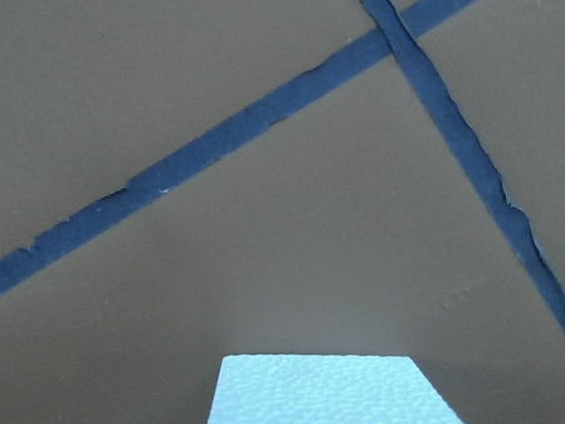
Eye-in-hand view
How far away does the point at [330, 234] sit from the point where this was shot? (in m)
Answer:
about 0.18 m
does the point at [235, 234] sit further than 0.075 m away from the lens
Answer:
yes
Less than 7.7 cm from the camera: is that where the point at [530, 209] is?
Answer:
no
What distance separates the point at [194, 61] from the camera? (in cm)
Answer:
about 18 cm
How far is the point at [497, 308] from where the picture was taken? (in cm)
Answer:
about 19 cm
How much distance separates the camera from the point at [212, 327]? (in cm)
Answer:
about 19 cm
